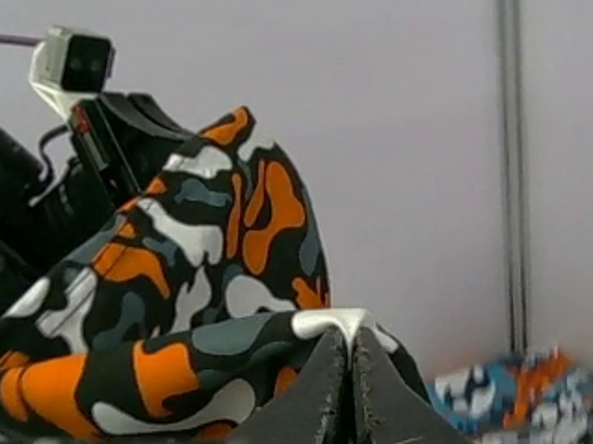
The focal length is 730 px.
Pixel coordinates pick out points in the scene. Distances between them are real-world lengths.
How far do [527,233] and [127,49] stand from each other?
27.21 inches

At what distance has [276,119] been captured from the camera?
3.197 feet

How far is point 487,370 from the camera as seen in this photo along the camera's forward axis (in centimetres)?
113.2

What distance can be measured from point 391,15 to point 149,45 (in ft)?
1.088

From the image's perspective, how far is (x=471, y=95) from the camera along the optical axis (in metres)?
1.094

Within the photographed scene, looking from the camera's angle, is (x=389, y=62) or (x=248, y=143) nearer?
(x=248, y=143)

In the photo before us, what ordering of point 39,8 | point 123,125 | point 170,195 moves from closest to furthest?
point 170,195 → point 123,125 → point 39,8

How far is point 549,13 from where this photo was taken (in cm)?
100.9

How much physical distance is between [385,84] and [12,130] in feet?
1.598

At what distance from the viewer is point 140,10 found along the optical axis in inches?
34.51

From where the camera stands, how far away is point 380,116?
103.8cm

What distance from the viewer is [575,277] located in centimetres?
111.5

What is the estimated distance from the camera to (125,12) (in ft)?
2.870

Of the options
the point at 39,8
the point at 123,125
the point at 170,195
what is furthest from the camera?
the point at 39,8

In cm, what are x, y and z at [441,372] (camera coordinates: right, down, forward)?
(24.4, 25.6, 122.7)

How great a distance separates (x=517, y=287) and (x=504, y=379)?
191 mm

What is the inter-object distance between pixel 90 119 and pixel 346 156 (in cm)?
57.5

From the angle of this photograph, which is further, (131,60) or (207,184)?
(131,60)

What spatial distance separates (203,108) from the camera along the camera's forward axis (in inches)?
36.94

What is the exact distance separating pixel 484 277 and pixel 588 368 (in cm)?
22.2

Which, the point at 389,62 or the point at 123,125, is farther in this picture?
the point at 389,62

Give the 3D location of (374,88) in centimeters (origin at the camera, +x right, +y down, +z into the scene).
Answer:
(10.7, -18.7, 102.2)

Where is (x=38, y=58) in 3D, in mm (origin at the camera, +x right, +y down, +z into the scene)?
(-181, -115, 529)
